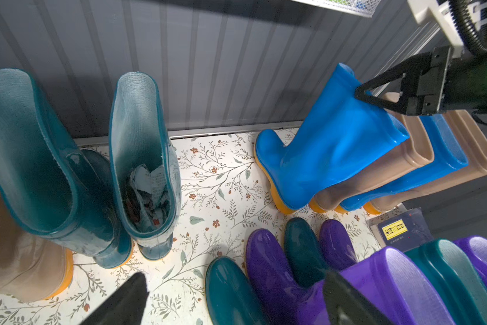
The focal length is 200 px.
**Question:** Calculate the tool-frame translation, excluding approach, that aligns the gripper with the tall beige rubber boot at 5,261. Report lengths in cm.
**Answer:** It's 22.3 centimetres to the left and 7.3 centimetres down in the gripper's frame.

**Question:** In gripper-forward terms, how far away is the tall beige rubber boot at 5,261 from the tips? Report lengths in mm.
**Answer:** 70 millimetres from the fingertips.

